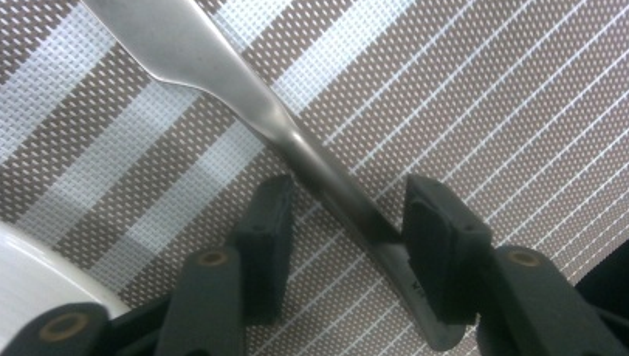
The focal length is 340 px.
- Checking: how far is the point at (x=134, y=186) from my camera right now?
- Roughly 10.1 cm.
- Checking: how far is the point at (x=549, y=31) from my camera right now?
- Roughly 11.1 cm.
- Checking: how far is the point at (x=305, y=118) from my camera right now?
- Roughly 10.5 cm.
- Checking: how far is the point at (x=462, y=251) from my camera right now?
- Roughly 6.9 cm.
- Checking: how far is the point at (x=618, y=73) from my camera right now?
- Roughly 12.2 cm.
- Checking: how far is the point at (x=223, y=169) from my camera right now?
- Roughly 10.5 cm.
